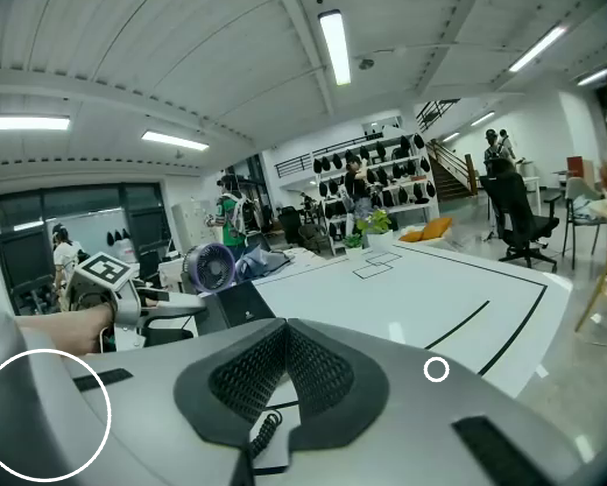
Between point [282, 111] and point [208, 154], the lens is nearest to point [282, 111].
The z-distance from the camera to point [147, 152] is 241 centimeters.
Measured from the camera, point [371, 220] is 58 centimeters away.
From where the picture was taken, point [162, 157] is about 282 centimeters away.
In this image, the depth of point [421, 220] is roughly 308 centimeters.
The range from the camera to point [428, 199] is 265 centimeters.
